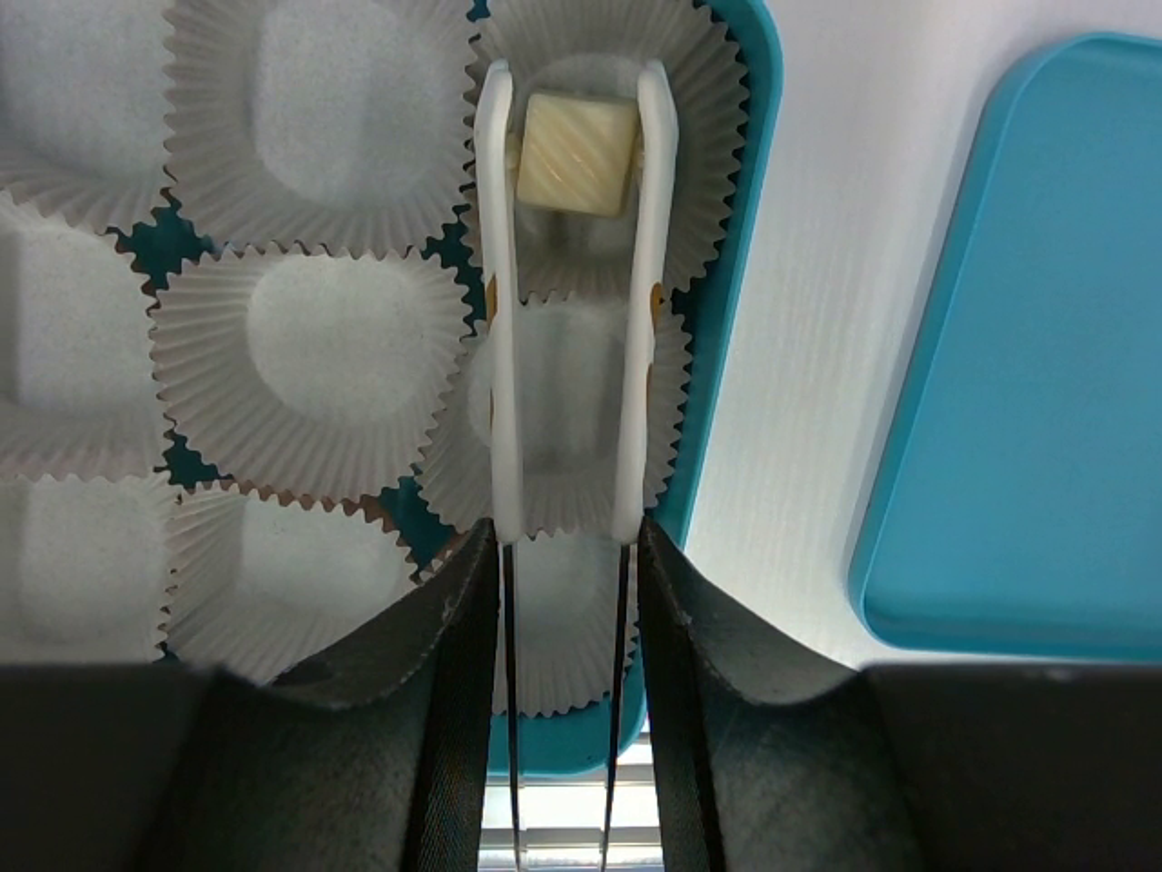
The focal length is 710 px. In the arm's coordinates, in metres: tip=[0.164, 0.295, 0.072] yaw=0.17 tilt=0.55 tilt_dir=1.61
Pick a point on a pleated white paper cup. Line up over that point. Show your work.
Pleated white paper cup: at (309, 364)
Spot straight below the gripper: (555, 456)
Offset right in the picture ~ -0.060 m
Offset up in the picture ~ 0.030 m
Picture right, in the arm's axes = (cos(yaw), sin(yaw)) = (cos(0.17), sin(0.17)) = (0.986, 0.169)
Picture up, in the arm's axes = (-sin(yaw), cos(yaw)) = (-0.169, 0.986)
Move = offset right * picture right + offset up * picture up = -0.060 * (0.986, 0.169) + 0.030 * (-0.169, 0.986) = (-0.064, 0.019) m
New position = tip + move = (0.164, 0.295) + (-0.064, 0.019) = (0.100, 0.314) m
Length of the move = sqrt((-0.064)**2 + 0.019**2) = 0.067 m
Lined up to begin with (within 0.02 m)? 0.067 >= 0.02, so no
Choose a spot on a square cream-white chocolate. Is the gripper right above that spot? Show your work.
Square cream-white chocolate: at (578, 146)
Spot straight below the gripper: (555, 456)
Offset right in the picture ~ 0.003 m
Offset up in the picture ~ 0.077 m
Picture right, in the arm's axes = (cos(yaw), sin(yaw)) = (cos(0.17), sin(0.17)) = (0.986, 0.169)
Picture up, in the arm's axes = (-sin(yaw), cos(yaw)) = (-0.169, 0.986)
Move = offset right * picture right + offset up * picture up = 0.003 * (0.986, 0.169) + 0.077 * (-0.169, 0.986) = (-0.010, 0.076) m
New position = tip + move = (0.164, 0.295) + (-0.010, 0.076) = (0.154, 0.371) m
Length of the move = sqrt((-0.010)**2 + 0.076**2) = 0.077 m
Lined up (within 0.02 m)? 0.077 >= 0.02, so no
